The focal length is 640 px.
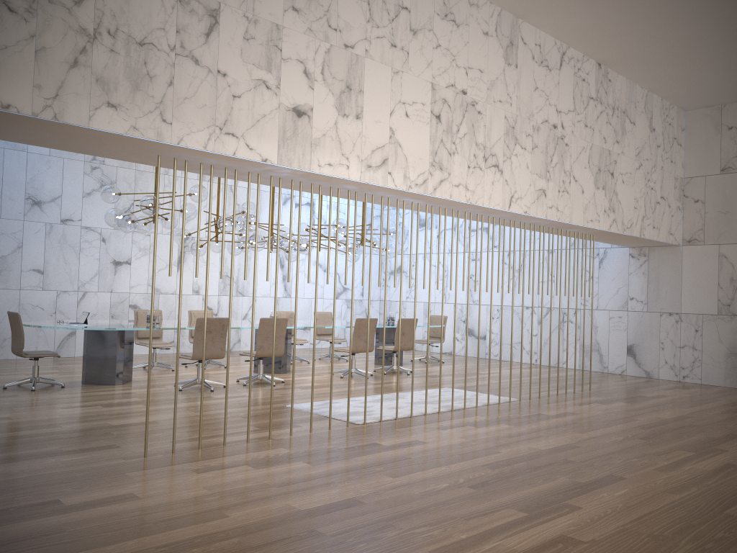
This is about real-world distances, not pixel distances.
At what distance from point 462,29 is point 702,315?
7.29 m

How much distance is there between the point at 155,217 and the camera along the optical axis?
5.20 metres

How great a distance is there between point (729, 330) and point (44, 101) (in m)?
11.1

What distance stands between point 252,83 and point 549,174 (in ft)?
15.5

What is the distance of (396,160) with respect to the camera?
669cm

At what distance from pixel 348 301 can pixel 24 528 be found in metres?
13.4

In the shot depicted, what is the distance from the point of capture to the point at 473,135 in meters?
7.58

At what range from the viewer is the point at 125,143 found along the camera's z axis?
506 cm

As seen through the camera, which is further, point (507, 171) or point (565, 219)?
point (565, 219)

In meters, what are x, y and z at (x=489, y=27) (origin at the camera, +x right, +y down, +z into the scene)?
(1.47, -3.04, 7.78)

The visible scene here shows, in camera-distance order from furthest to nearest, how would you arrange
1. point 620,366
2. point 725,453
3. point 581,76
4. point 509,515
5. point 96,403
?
point 620,366 → point 581,76 → point 96,403 → point 725,453 → point 509,515

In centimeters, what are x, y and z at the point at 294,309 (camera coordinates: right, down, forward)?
(-183, 82, 1564)

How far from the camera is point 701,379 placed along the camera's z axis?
11432mm

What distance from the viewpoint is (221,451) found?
5.41 m

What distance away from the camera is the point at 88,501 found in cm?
404

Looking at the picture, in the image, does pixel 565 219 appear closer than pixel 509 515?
No

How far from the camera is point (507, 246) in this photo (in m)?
14.6

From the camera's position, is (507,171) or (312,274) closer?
(507,171)

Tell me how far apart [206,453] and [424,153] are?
3813mm

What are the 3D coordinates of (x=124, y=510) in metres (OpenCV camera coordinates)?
(-1.49, 1.43, 3.90)

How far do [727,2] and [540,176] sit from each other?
2.91 meters

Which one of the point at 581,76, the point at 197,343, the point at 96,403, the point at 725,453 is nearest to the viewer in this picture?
the point at 725,453

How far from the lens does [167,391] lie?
850 centimetres
